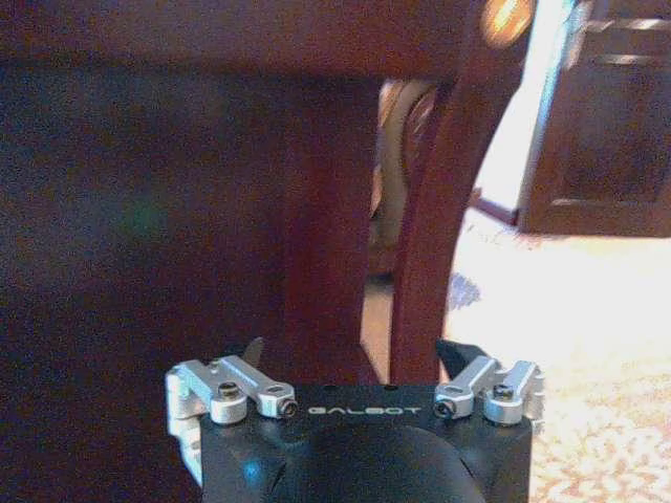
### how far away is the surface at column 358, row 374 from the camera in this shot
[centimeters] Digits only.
88.1

